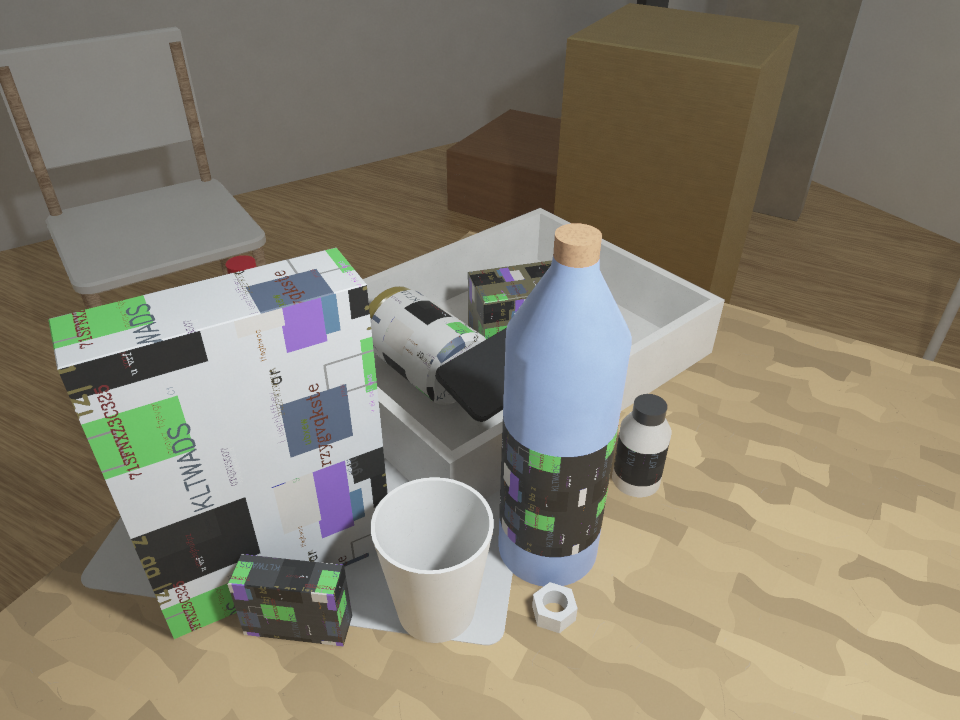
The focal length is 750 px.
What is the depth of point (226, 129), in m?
2.866
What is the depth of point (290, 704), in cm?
55.3
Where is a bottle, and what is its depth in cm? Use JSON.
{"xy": [642, 447], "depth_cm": 67.6}
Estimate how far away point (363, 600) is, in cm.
62.2
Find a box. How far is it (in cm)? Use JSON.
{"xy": [232, 423], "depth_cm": 50.5}
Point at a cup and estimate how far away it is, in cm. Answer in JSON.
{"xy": [433, 541], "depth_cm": 61.7}
